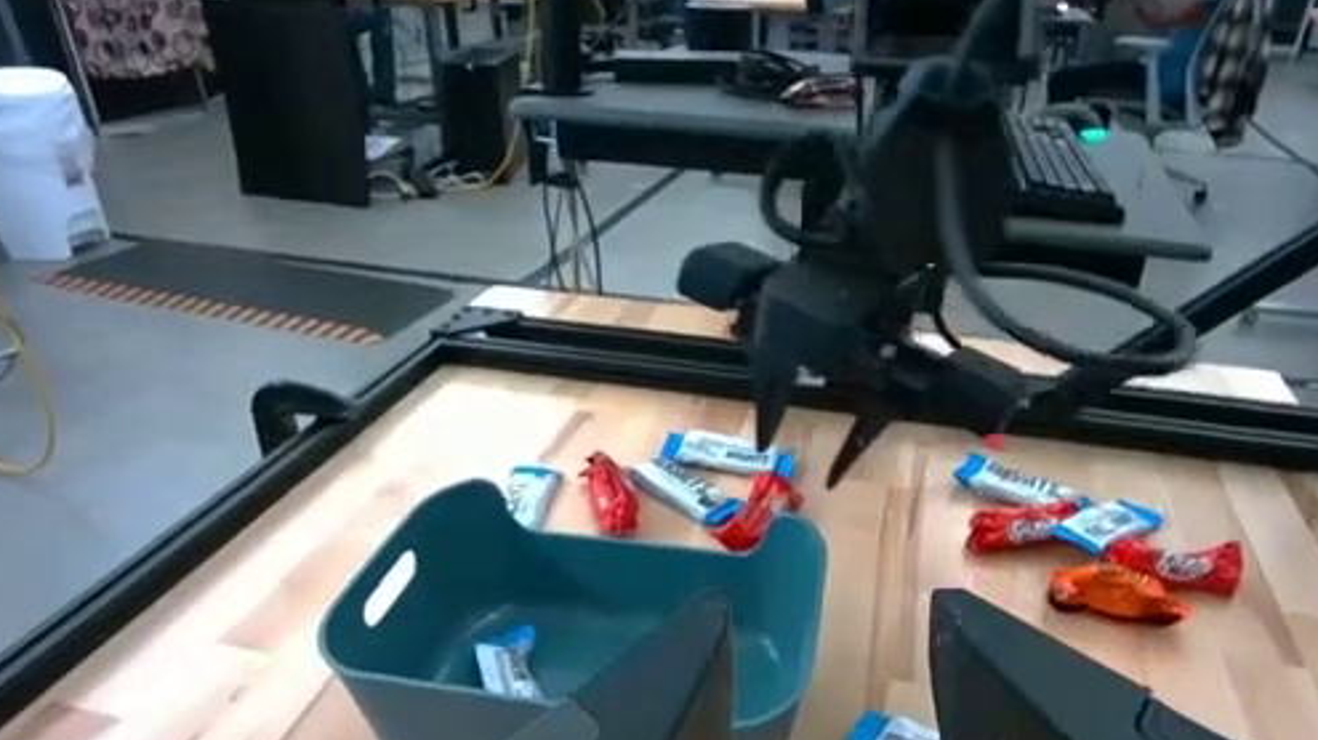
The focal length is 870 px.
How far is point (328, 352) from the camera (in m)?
2.669
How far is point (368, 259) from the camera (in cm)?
334.8
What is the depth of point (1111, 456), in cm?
63.9
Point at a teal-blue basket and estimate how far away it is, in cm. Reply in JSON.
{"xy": [467, 576], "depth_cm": 44.8}
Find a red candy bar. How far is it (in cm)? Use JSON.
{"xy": [1207, 570], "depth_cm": 50.4}
